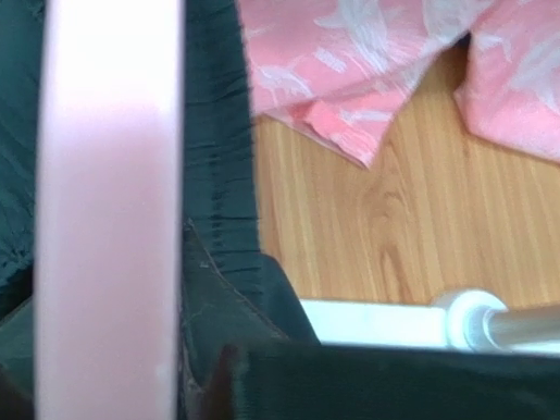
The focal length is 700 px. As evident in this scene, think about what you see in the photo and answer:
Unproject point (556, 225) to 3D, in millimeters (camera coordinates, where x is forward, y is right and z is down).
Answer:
(620, 216, 11)

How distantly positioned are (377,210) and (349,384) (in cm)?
52.4

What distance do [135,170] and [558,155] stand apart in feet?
2.007

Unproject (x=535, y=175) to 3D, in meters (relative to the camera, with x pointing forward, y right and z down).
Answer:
(0.622, 0.203, -0.030)

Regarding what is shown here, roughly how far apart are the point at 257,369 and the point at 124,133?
0.099 feet

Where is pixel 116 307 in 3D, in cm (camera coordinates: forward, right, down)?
(5.7, -1.3, 0.8)

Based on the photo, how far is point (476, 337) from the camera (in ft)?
1.716

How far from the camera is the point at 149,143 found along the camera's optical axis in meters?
0.059

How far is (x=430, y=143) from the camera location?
58.7cm

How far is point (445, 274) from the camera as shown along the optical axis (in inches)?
22.37

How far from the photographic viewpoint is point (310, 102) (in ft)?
1.750

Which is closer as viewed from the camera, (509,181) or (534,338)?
(534,338)

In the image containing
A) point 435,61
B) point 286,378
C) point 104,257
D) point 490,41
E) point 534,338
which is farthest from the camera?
point 435,61

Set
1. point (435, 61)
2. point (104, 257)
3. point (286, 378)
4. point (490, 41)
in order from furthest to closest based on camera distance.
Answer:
point (435, 61) > point (490, 41) > point (104, 257) > point (286, 378)

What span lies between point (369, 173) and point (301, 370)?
1.734ft

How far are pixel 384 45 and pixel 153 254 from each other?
1.598 ft

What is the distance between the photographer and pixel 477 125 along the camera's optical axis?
591 millimetres

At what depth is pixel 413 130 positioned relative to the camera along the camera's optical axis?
584 millimetres

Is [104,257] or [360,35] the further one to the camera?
[360,35]

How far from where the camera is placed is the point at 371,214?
1.812 ft

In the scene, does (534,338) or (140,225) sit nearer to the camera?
(140,225)

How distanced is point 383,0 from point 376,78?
0.061 meters

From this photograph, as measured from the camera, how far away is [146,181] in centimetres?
5.9
